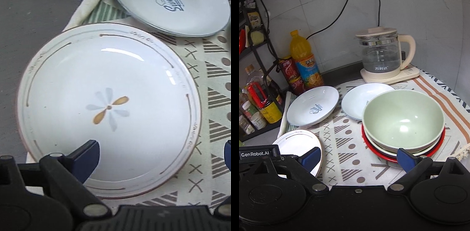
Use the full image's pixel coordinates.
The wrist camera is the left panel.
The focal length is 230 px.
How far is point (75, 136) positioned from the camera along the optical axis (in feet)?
0.789

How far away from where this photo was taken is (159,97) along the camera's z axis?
0.262 m

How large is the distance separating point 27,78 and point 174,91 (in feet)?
0.540

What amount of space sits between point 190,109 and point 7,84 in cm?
21.9

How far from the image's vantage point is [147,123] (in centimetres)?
25.3

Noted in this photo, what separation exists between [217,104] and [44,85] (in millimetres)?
216

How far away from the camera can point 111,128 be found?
0.815 ft

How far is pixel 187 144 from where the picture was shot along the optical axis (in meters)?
0.229

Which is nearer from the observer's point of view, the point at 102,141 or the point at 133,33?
the point at 102,141

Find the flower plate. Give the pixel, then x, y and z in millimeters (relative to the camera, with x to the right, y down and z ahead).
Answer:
(108,110), at (-8, -6, 255)

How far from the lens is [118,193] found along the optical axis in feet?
0.690

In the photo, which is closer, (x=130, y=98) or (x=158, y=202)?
(x=158, y=202)

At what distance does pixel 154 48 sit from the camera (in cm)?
26.7

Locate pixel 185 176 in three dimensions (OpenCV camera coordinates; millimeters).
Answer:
(75, 70, 241)

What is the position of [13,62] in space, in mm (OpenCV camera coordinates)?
(-133, -63, 270)

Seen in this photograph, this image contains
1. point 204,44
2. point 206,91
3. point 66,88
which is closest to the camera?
point 66,88

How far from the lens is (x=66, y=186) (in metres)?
0.079

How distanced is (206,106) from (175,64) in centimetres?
6.9

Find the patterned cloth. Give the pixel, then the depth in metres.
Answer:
(219, 96), 0.283 metres
